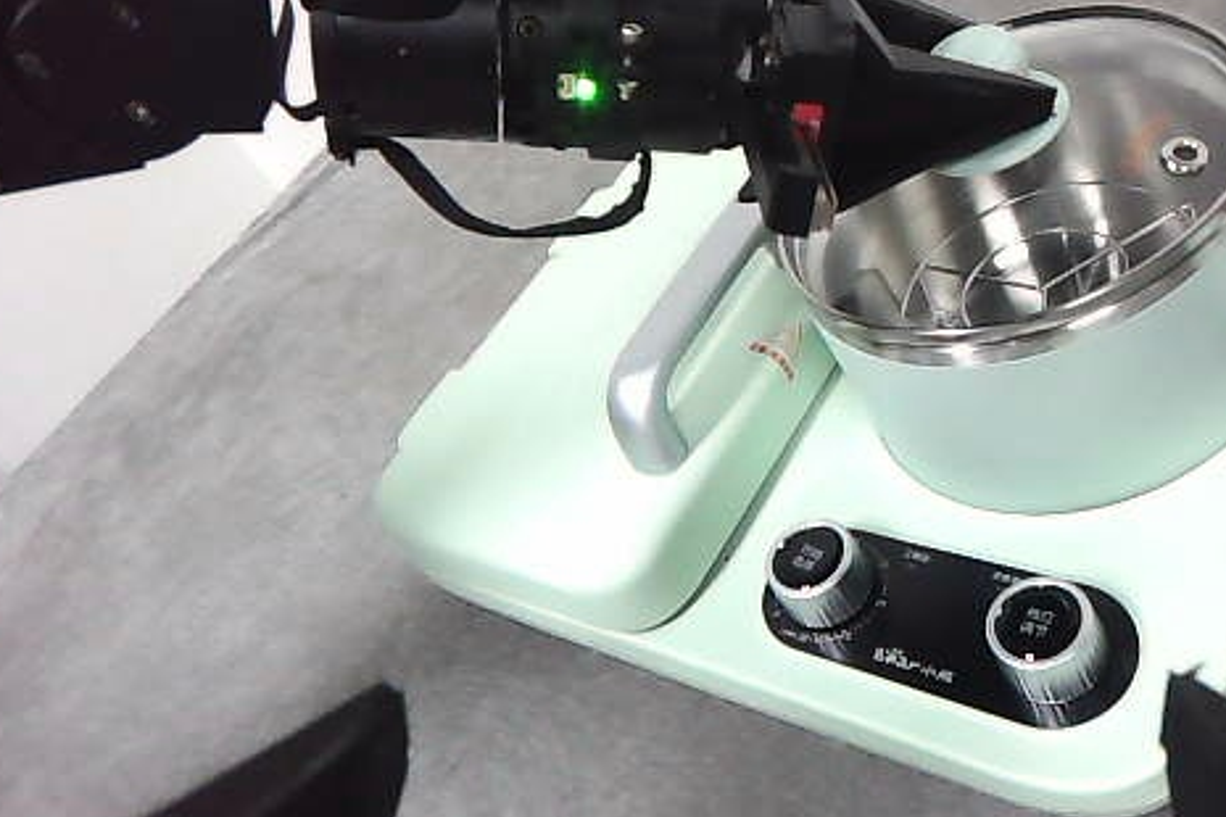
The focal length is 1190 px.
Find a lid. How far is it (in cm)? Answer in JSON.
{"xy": [947, 267], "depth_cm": 41.6}
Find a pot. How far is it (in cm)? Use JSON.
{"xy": [1058, 325], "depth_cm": 34.1}
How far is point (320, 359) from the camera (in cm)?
77.0
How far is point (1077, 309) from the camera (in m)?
0.34
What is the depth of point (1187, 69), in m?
0.38
